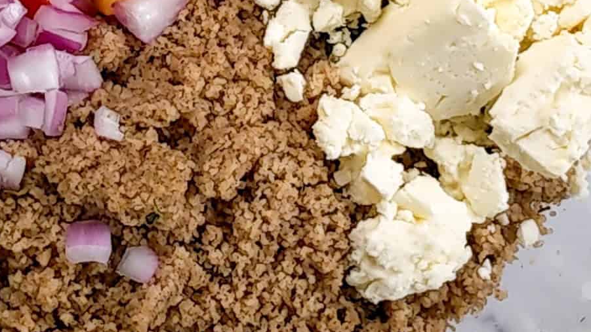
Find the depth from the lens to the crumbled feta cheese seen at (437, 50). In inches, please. about 14.2 inches
